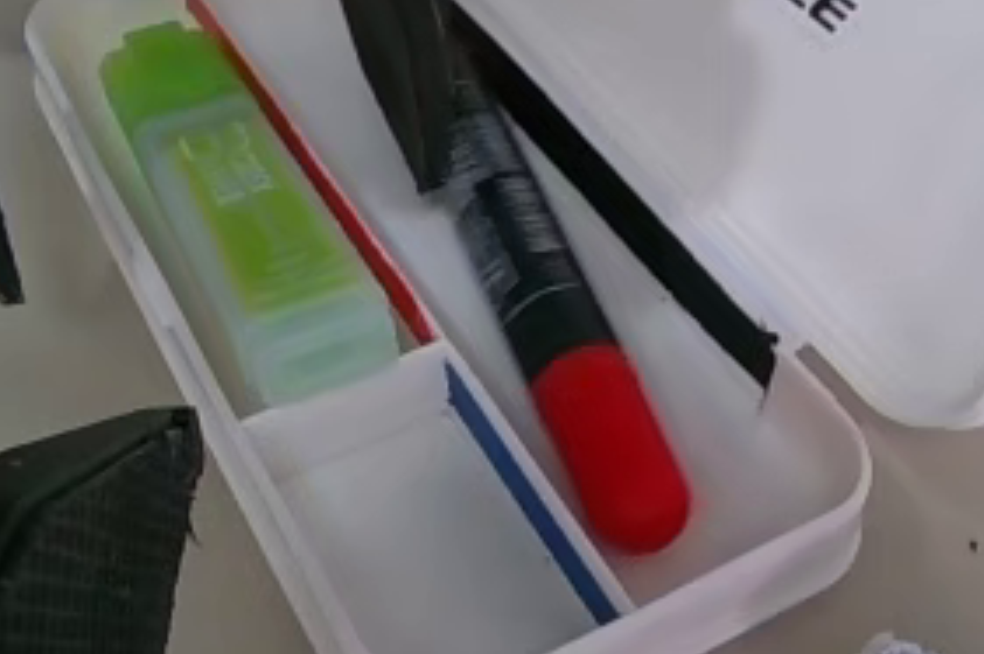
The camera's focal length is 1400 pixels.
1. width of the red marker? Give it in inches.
approximately 0.6 inches
